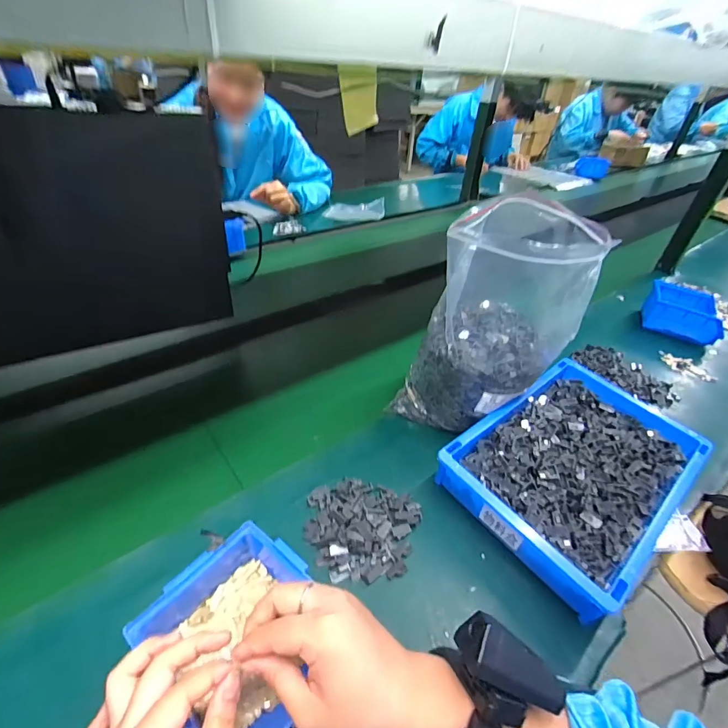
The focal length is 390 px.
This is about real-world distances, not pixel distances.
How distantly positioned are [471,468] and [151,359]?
54.7cm

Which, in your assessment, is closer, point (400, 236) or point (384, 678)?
point (384, 678)

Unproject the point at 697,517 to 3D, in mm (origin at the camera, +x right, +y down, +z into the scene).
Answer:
(683, 315, 792)

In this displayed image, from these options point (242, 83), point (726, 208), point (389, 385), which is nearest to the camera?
point (389, 385)

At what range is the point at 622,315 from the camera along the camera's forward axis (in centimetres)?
86.8

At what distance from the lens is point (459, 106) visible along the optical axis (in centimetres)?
195.9

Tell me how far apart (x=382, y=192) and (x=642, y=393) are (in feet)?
3.580

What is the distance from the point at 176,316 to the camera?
667mm

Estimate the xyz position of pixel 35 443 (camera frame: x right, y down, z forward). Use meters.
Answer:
(-0.446, 0.108, 0.534)

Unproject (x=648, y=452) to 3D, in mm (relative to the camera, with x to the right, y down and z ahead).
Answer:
(374, 116, 509)

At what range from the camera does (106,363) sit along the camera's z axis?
62.9cm

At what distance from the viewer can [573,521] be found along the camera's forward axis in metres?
0.427

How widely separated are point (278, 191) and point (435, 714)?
1193 mm

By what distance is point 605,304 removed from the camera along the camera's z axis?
0.882m

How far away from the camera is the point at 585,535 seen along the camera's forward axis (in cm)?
41.5

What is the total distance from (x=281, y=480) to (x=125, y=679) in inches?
9.94

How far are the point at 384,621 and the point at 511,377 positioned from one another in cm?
29.6

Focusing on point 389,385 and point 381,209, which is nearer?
point 389,385

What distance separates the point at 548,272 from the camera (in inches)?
19.58

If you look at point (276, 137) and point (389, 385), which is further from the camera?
point (276, 137)

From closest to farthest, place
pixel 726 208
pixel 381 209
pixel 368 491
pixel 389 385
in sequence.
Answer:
pixel 368 491 → pixel 389 385 → pixel 381 209 → pixel 726 208

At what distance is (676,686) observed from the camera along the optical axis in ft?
2.980

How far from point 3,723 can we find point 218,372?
48.4 cm
